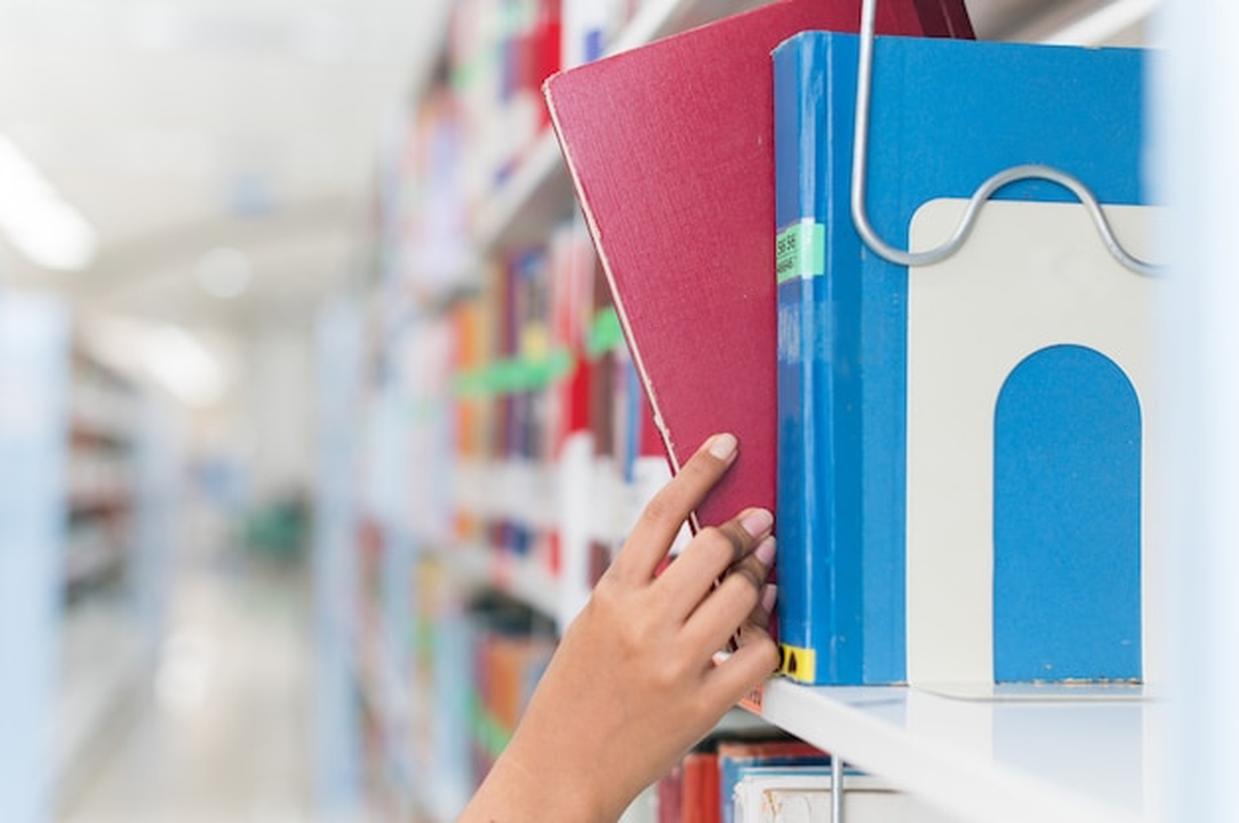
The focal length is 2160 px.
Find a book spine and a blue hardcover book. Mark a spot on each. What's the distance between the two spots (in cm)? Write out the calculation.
Book spine: pixel (816, 374), depth ~ 90.0 cm
Blue hardcover book: pixel (958, 370), depth ~ 90.6 cm
Difference across the image ~ 6.0 cm
Depth difference = 90.6 - 90.0 = 0.6 cm
Distance = sqrt(difference across the image**2 + depth difference**2) = sqrt(6.0**2 + 0.6**2) = 6.0 cm
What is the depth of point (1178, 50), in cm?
58.8
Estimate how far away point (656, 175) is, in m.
0.972
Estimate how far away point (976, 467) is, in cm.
90.2
